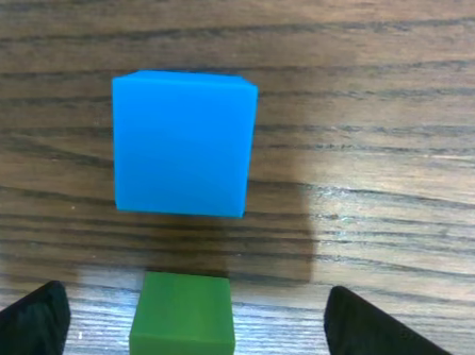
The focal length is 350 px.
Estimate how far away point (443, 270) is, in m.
0.11
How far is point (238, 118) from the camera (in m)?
0.06
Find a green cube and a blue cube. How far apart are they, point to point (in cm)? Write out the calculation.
Green cube: at (182, 311), depth ≈ 9.1 cm
Blue cube: at (182, 142), depth ≈ 6.4 cm
Offset in the image plane ≈ 4.0 cm
Depth offset = 9.1 - 6.4 = 2.7 cm
Distance = √(offset in the image plane² + depth offset²) = √(4.0² + 2.7²) = 4.8 cm
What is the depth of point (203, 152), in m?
0.07
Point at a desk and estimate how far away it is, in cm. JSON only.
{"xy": [431, 159], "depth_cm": 9.3}
